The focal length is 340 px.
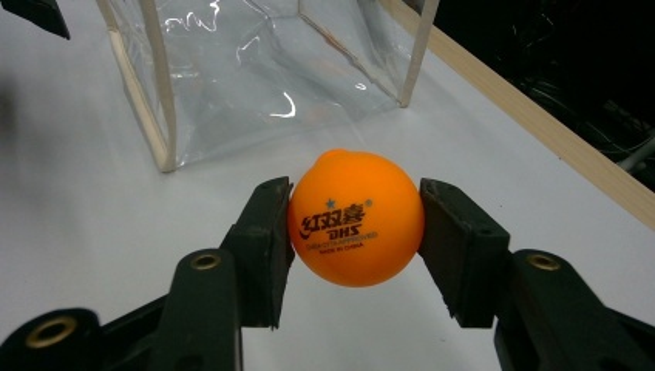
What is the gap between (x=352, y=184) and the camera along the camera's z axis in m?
0.073

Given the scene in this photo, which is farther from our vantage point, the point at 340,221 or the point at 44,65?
the point at 44,65

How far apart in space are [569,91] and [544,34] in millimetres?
316

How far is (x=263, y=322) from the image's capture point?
65mm

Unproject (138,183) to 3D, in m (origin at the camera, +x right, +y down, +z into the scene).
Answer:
(-0.135, -0.001, 0.239)

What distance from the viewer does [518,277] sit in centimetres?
6.1

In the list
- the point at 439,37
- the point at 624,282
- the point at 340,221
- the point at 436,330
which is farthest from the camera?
the point at 439,37

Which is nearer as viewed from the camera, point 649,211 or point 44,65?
point 44,65

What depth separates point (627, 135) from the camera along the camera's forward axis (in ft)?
4.940

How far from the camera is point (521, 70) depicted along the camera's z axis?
1.664m

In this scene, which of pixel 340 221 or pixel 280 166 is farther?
pixel 280 166

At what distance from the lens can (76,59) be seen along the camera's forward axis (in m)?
0.310

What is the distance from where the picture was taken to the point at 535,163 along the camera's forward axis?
1.062 ft

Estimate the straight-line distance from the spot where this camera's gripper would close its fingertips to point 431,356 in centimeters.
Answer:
13.9

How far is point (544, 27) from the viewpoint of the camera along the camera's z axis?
1.582 m

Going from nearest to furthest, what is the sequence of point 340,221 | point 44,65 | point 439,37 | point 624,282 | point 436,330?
point 340,221
point 436,330
point 624,282
point 44,65
point 439,37

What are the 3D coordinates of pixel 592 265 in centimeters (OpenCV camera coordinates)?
(20.7, 6.2, 25.9)

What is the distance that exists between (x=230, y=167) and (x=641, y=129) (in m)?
1.933

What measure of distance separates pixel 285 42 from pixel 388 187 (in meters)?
0.357

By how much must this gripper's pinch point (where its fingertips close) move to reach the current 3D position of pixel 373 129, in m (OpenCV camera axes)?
(0.035, -0.059, 0.205)

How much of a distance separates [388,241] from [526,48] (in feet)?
6.379

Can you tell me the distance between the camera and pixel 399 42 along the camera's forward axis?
42.9cm

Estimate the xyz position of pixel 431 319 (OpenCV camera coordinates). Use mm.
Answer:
(67, 85, 212)

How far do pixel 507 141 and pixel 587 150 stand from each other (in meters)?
0.128

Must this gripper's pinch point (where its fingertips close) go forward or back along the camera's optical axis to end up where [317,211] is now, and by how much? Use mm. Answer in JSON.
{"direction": "back", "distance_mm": 40}

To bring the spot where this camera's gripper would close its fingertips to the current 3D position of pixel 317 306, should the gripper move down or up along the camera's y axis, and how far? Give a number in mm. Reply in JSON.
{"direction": "down", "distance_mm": 68}

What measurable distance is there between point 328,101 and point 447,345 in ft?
0.765
